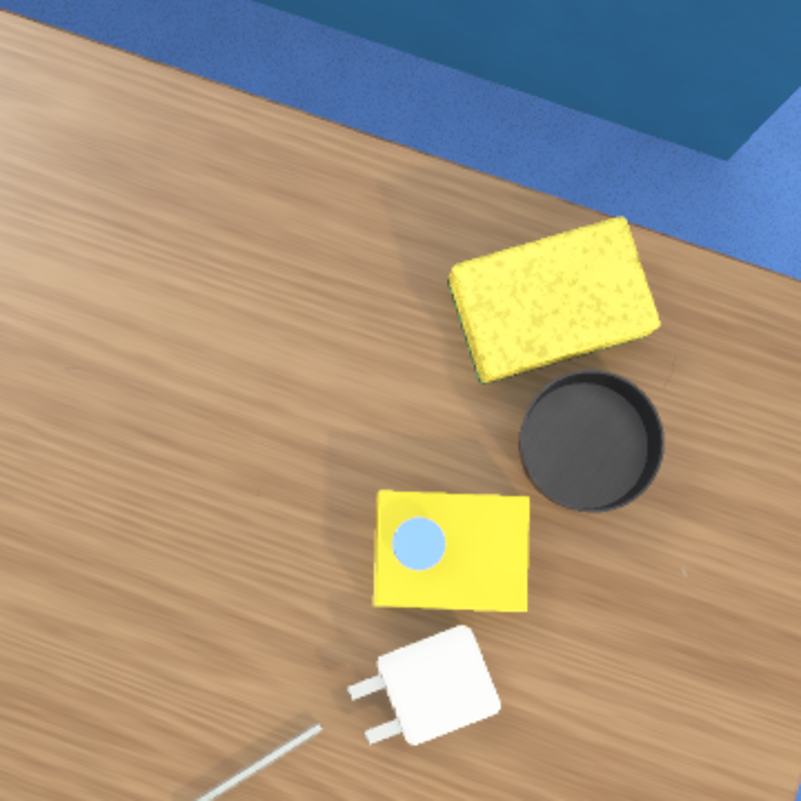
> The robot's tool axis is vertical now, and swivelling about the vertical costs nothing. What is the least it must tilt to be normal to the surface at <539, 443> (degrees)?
0
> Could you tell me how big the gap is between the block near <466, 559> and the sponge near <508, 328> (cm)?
5.5
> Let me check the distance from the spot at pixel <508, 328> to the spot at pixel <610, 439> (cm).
7.5
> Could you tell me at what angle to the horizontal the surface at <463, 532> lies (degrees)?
0
